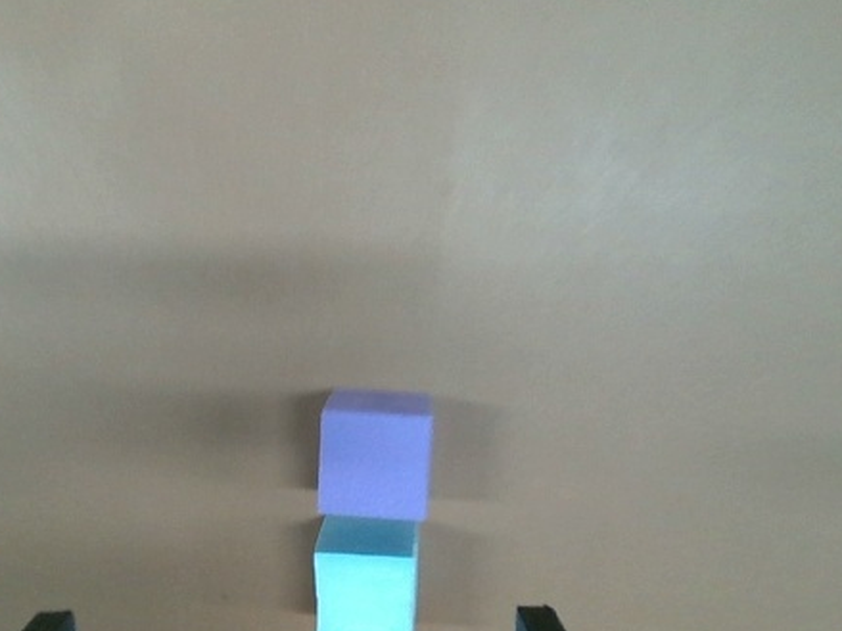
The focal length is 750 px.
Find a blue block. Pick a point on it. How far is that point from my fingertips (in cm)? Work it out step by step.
Where the fingertips would meet: at (297, 620), depth ≈ 16.4 cm
Blue block: at (365, 557), depth ≈ 41.9 cm
Ahead = object depth - fingertip depth = 41.9 - 16.4 = 25.5 cm
Right of the fingertips ≈ 2.2 cm
Down from the fingertips ≈ 5.7 cm
Distance = sqrt(ahead^2 + right^2 + down^2) = sqrt(25.5^2 + 2.2^2 + 5.7^2) = 26.2 cm
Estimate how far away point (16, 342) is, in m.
0.486
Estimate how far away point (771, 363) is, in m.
0.435
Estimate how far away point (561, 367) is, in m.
0.449
